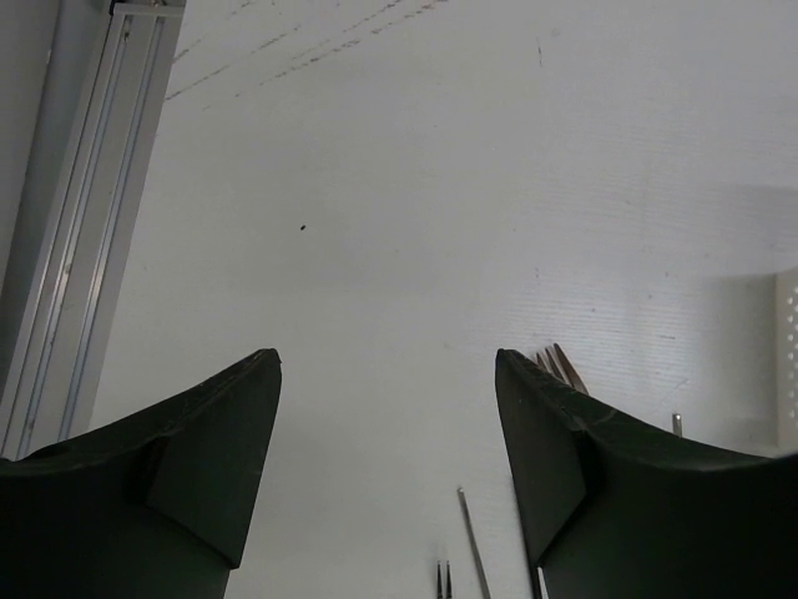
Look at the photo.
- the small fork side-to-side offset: 10.8cm to the right
